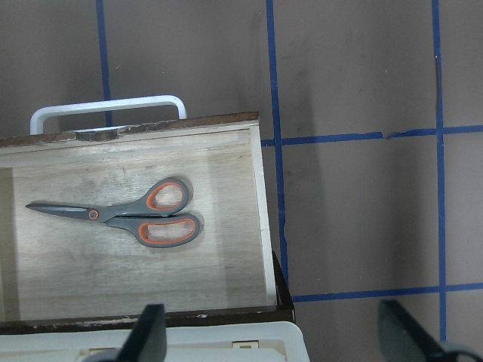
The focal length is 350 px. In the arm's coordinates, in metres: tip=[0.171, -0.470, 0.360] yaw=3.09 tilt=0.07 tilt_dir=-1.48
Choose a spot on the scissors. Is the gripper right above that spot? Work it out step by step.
Scissors: pixel (148, 218)
Where the gripper would land: (257, 228)
Offset right in the picture ≈ -0.127 m
Offset up in the picture ≈ 0.010 m
Picture right, in the arm's axes = (cos(yaw), sin(yaw)) = (cos(3.09), sin(3.09)) = (-0.999, 0.052)
Picture up, in the arm's axes = (-sin(yaw), cos(yaw)) = (-0.052, -0.999)
Move = offset right * picture right + offset up * picture up = -0.127 * (-0.999, 0.052) + 0.010 * (-0.052, -0.999) = (0.126, -0.017) m
Goal = tip + move = (0.171, -0.470) + (0.126, -0.017) = (0.297, -0.487) m
Length of the move = sqrt(0.126^2 + (-0.017)^2) = 0.127 m
Lined up (within 0.02 m)? 0.127 >= 0.02, so no
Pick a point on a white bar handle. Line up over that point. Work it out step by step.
White bar handle: pixel (47, 112)
Where the gripper would land: (257, 228)
Offset right in the picture ≈ -0.228 m
Offset up in the picture ≈ 0.131 m
Picture right, in the arm's axes = (cos(yaw), sin(yaw)) = (cos(3.09), sin(3.09)) = (-0.999, 0.052)
Picture up, in the arm's axes = (-sin(yaw), cos(yaw)) = (-0.052, -0.999)
Move = offset right * picture right + offset up * picture up = -0.228 * (-0.999, 0.052) + 0.131 * (-0.052, -0.999) = (0.221, -0.143) m
Goal = tip + move = (0.171, -0.470) + (0.221, -0.143) = (0.392, -0.613) m
Length of the move = sqrt(0.221^2 + (-0.143)^2) = 0.263 m
Lined up already (within 0.02 m)? 0.263 >= 0.02, so no
